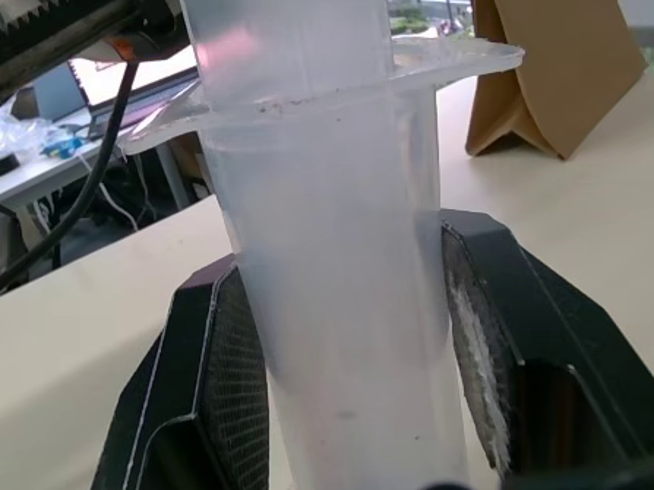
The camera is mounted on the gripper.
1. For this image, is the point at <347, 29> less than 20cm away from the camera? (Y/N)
Y
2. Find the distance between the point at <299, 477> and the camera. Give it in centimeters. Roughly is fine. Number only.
10
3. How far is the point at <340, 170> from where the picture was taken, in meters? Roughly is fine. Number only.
0.08
